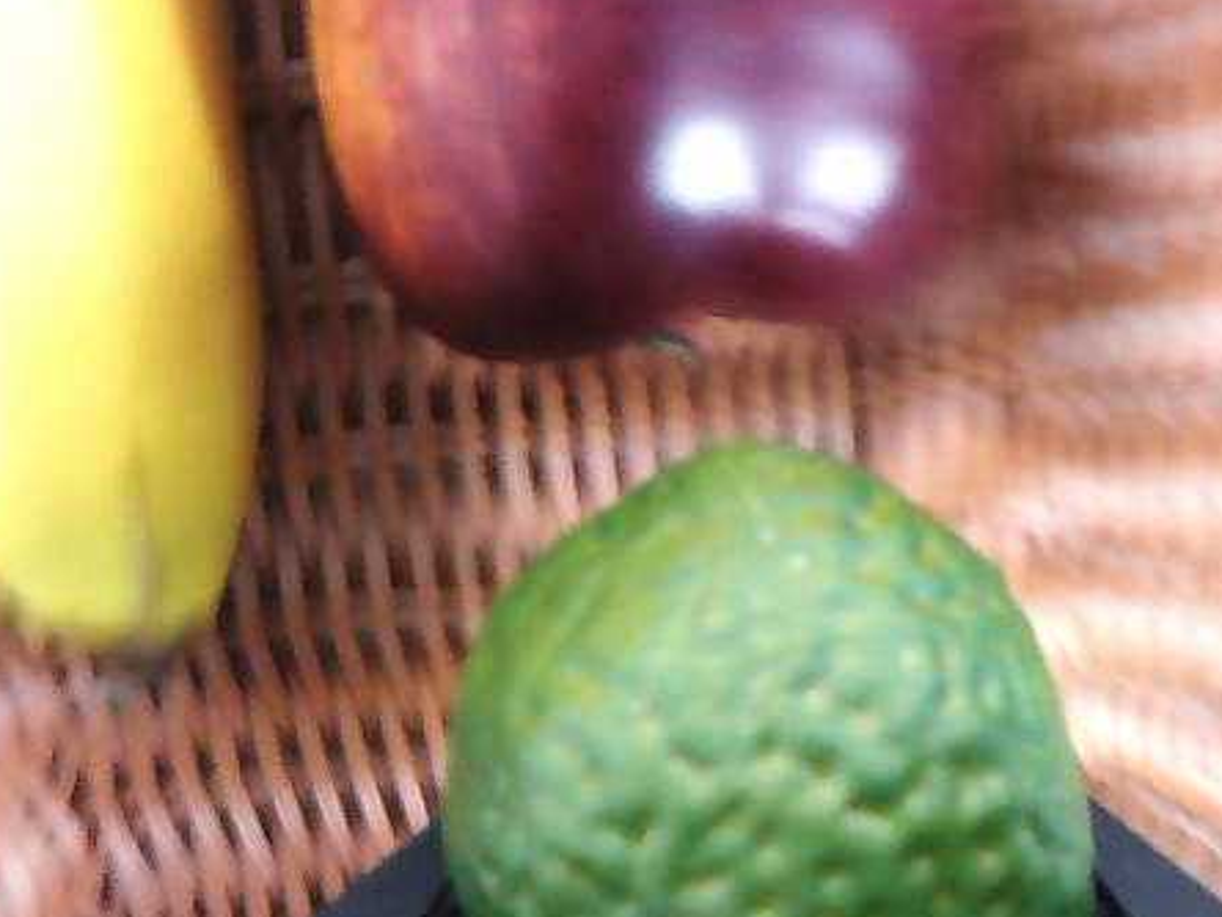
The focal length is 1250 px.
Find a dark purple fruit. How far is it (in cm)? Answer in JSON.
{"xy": [678, 86], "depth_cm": 10.1}
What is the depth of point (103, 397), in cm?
11.9
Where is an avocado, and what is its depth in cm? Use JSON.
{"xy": [758, 717], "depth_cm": 7.6}
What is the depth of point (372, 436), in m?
0.16
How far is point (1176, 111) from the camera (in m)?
0.14
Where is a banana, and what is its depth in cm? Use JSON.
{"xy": [56, 249], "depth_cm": 11.3}
